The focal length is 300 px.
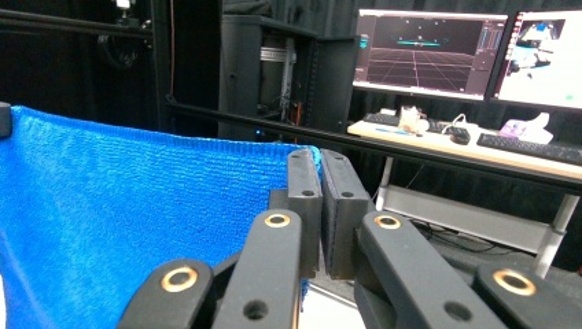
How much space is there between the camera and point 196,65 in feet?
4.423

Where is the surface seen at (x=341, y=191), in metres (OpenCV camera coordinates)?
(0.014, 0.007, 0.082)

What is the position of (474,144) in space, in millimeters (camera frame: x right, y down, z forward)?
(669, -72, 1079)

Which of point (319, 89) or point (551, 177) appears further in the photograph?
point (319, 89)

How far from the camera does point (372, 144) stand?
1.002m

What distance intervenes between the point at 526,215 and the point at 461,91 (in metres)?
0.883

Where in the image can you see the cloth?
(131,206)

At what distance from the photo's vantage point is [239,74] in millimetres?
1482

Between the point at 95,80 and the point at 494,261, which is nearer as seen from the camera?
the point at 95,80

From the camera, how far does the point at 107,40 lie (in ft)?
3.786

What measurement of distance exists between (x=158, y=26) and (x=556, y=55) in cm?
156.9

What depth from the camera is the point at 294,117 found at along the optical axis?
203.2 cm

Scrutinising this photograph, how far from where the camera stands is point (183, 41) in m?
1.314

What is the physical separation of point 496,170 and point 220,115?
0.998 metres

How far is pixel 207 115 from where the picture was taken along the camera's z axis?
4.213 feet

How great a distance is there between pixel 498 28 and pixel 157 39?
4.647 ft

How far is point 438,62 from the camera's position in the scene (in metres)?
1.318

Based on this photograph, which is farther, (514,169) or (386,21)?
(386,21)
